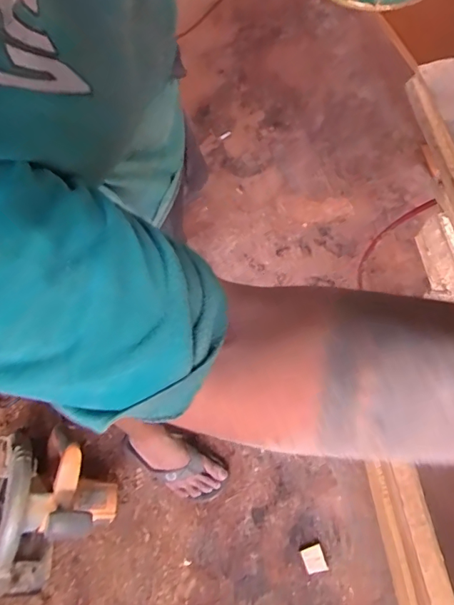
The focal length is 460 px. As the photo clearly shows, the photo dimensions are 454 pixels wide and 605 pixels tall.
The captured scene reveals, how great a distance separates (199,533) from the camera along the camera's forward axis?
102.7cm

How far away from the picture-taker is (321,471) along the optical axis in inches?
41.93

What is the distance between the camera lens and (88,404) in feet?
0.69

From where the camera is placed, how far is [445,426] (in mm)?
174

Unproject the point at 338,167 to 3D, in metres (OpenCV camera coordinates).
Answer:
(0.335, -0.409, 1.403)

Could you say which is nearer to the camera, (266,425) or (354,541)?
(266,425)

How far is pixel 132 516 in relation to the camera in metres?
1.02

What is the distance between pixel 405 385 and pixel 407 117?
1644mm

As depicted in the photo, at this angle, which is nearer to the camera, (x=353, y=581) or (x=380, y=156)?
(x=353, y=581)

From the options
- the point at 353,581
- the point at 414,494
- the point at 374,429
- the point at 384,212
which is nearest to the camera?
the point at 374,429

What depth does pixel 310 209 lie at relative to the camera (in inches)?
52.70

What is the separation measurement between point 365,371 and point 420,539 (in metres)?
0.57

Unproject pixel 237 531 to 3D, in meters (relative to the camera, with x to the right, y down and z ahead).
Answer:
(0.023, 0.501, 1.014)

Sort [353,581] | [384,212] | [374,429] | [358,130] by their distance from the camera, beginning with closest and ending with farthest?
[374,429] → [353,581] → [384,212] → [358,130]

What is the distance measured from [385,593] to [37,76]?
3.592 ft

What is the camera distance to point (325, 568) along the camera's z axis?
0.97 m

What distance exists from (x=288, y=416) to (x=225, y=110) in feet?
5.00

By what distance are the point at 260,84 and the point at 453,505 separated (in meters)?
1.46

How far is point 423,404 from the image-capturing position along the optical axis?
175 mm

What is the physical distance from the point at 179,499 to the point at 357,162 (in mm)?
1064

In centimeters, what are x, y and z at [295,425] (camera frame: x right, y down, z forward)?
(2.9, 5.2, 19.5)

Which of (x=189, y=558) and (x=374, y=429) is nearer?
(x=374, y=429)

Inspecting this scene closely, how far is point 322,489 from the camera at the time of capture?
1043 millimetres
